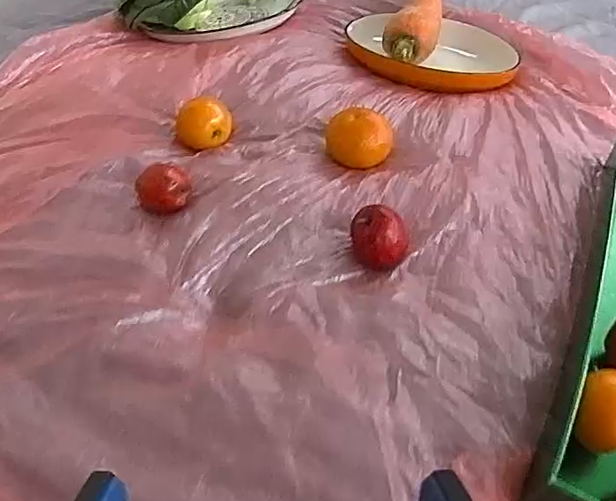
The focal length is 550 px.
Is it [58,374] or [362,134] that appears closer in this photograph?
[58,374]

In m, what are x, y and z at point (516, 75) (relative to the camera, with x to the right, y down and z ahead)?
(0.202, -0.176, 0.488)

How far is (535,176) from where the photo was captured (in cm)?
35.3

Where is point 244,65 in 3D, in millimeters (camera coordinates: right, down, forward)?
(-53, -163, 456)

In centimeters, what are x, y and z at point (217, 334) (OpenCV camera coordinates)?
(-4.4, 4.0, 25.8)

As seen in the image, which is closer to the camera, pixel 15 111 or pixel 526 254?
pixel 526 254

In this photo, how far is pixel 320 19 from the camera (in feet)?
1.845

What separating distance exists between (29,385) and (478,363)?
21.7 centimetres

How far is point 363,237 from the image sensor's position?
0.294 m

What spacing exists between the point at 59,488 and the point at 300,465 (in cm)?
10.4

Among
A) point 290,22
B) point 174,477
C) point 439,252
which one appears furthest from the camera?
point 290,22

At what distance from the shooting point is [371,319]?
265 mm

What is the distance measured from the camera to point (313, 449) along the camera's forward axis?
215mm

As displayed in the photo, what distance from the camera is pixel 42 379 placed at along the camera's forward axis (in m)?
0.235

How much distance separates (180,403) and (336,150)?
0.205m

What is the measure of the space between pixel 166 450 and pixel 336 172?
216mm

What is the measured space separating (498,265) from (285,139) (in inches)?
6.91

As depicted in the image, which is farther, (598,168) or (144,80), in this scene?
(144,80)

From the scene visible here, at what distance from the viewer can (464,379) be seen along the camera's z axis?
0.796 feet

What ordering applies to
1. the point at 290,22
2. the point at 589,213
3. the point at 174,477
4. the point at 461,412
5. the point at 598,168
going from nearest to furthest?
the point at 174,477
the point at 461,412
the point at 589,213
the point at 598,168
the point at 290,22

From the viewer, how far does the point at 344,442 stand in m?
0.218

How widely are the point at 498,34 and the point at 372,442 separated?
0.484 metres

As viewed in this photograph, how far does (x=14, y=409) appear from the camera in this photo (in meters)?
0.222
